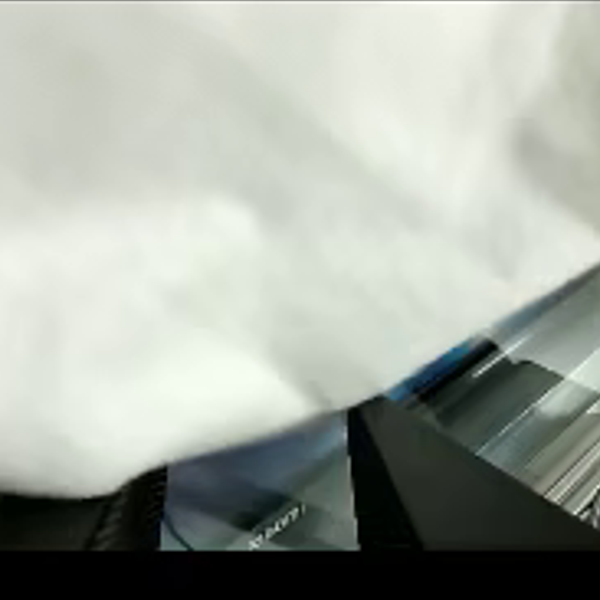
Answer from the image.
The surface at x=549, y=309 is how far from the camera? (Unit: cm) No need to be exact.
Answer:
~41 centimetres.
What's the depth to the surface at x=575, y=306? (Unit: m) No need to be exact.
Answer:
~0.43 metres.
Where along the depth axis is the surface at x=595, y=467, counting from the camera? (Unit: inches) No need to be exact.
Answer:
~19 inches.
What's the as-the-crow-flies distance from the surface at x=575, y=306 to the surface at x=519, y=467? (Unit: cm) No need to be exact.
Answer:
~9 centimetres.
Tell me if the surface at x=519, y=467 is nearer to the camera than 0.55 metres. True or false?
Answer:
True.
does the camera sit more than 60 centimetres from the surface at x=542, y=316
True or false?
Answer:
False.
